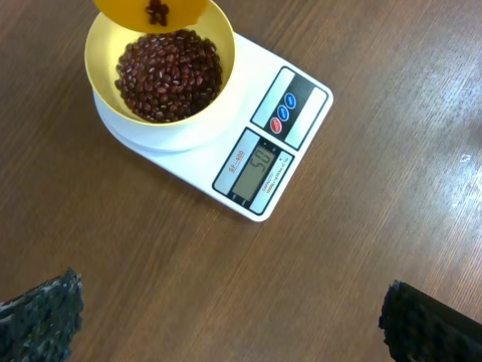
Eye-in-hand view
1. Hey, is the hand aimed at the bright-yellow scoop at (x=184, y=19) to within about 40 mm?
No.
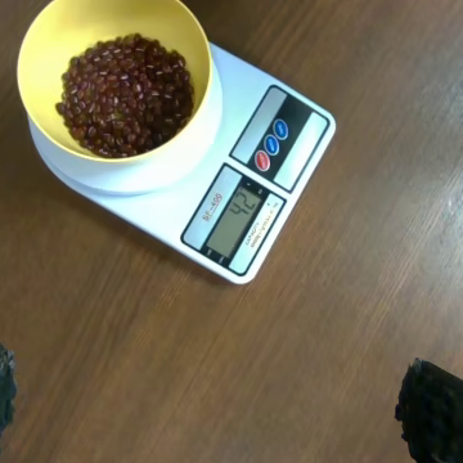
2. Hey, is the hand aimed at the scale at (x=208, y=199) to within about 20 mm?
No.
